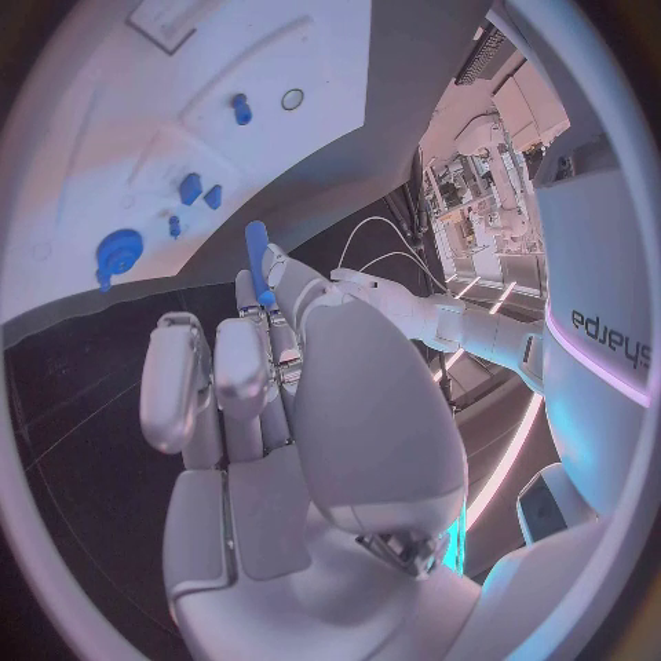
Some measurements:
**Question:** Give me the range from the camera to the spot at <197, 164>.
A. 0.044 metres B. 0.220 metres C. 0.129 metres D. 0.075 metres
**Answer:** C

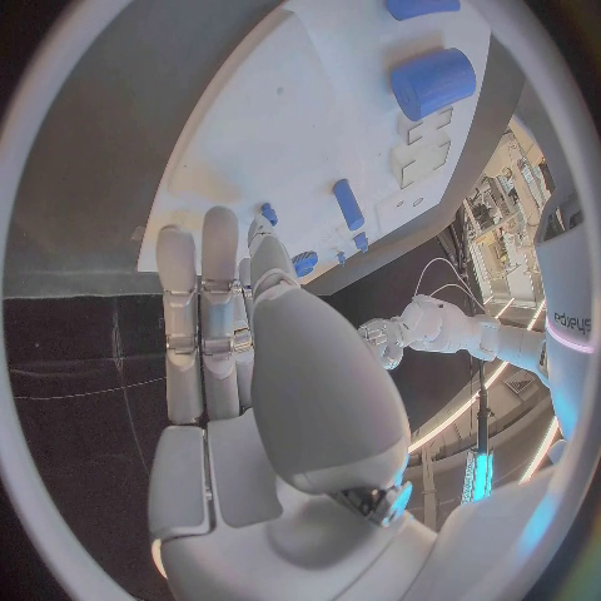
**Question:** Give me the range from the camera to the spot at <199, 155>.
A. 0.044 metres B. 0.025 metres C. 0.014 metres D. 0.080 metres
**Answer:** D

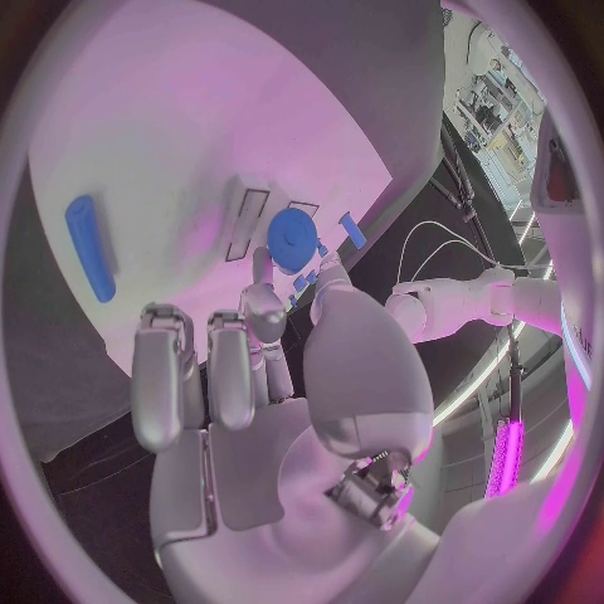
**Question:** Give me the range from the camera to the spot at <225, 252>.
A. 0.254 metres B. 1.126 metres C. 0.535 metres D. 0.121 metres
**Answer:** D

